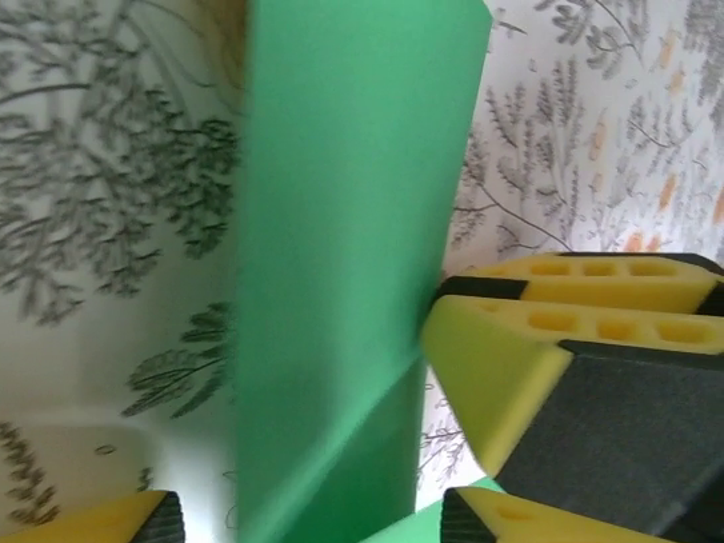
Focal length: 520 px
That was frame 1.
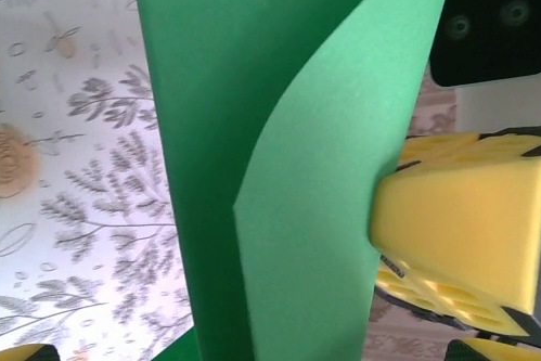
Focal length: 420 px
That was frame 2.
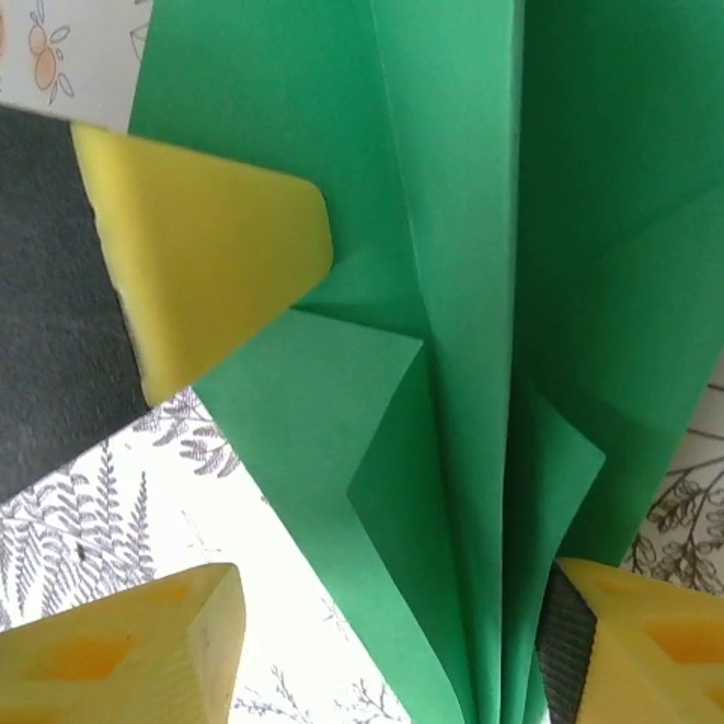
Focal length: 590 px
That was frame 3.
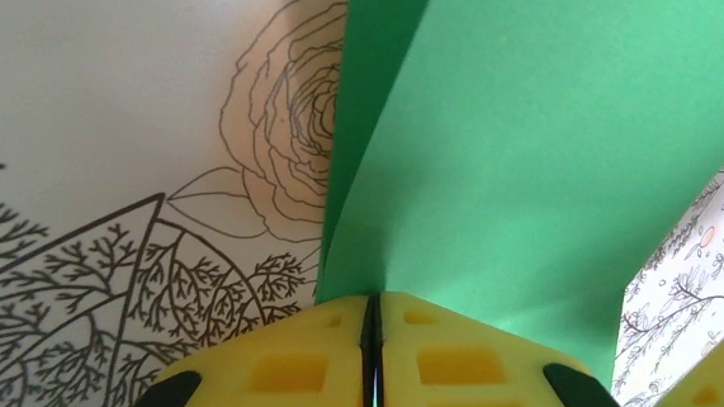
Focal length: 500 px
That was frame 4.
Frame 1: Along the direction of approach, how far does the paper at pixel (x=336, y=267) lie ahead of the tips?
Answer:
3.5 cm
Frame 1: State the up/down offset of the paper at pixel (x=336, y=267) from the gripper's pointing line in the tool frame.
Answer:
3.4 cm up
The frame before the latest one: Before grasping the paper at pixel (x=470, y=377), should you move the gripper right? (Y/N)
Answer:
Y
